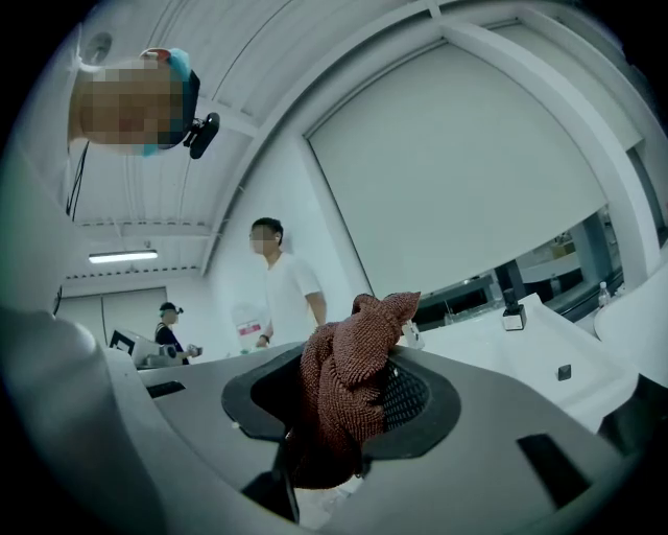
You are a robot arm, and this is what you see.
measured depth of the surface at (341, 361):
7.4 cm
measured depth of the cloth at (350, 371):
7.0 cm
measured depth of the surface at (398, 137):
77.1 cm
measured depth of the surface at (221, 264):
221.1 cm
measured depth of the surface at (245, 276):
164.2 cm
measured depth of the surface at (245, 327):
116.7 cm
